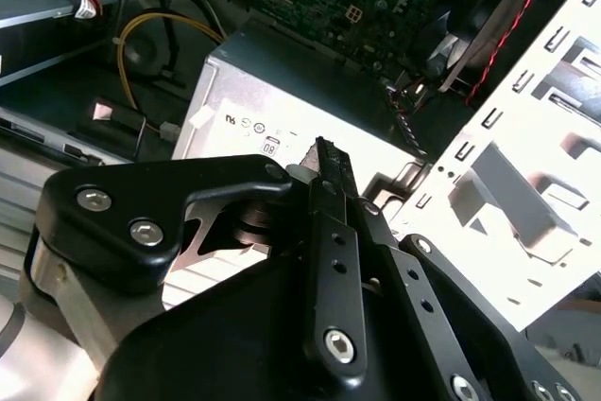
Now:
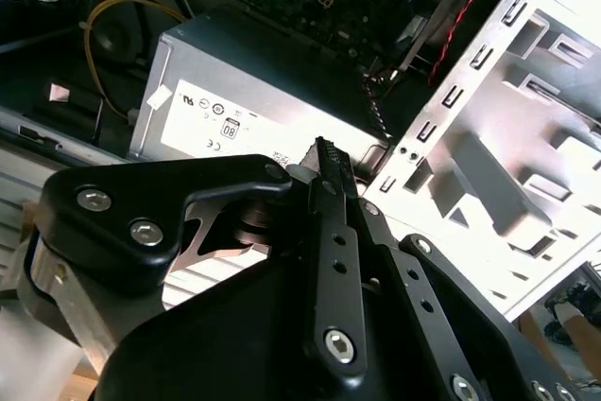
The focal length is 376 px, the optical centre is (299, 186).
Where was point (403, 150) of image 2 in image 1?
[441, 169]
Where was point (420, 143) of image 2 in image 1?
[457, 162]
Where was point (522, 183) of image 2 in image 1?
[540, 193]
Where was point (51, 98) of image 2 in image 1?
[95, 117]
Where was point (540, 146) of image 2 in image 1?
[559, 156]
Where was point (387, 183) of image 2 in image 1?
[423, 200]
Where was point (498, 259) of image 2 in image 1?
[514, 266]
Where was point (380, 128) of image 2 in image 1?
[413, 144]
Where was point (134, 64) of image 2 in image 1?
[160, 76]
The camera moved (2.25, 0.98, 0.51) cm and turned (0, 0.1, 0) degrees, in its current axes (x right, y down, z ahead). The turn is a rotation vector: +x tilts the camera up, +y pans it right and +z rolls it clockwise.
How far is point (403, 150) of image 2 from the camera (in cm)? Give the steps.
In image 1: (441, 169)
Lens distortion: small
Corrected for the turn = (441, 169) rotated by (0, -0.1, 0) degrees = (440, 169)
Parallax in x = 440 - 403 = 37 px
Pixels from centre = 440 - 299 = 141 px
Depth = (focal length * move right - pixels from centre * move ahead) / parallax = (376 * 2.25 - 141 * 0.51) / 37 = (846 - 71.91) / 37 = 774.09 / 37 = 20.9 cm
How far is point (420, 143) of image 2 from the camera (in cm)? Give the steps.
In image 1: (457, 162)
Lens distortion: small
Corrected for the turn = (457, 162) rotated by (0, -0.1, 0) degrees = (456, 162)
Parallax in x = 456 - 420 = 36 px
Pixels from centre = 456 - 299 = 157 px
Depth = (focal length * move right - pixels from centre * move ahead) / parallax = (376 * 2.25 - 157 * 0.51) / 36 = (846 - 80.07) / 36 = 765.93 / 36 = 21.3 cm
